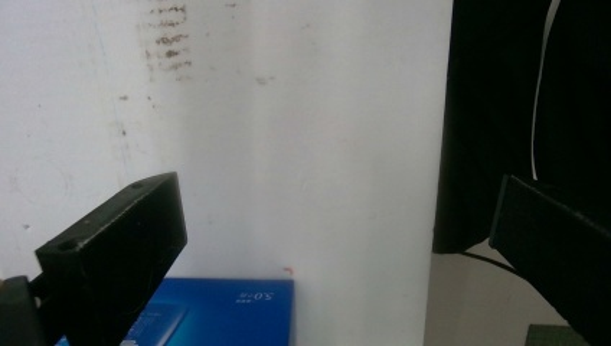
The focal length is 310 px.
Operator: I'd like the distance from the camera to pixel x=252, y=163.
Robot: approx. 29.0 cm
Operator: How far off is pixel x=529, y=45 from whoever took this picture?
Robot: approx. 33.5 cm
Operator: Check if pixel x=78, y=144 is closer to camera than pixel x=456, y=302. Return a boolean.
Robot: true
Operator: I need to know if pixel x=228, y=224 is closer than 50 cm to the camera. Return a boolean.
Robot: true
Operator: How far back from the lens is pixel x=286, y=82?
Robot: approx. 27.1 cm
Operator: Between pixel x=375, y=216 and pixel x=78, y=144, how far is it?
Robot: approx. 28.8 cm
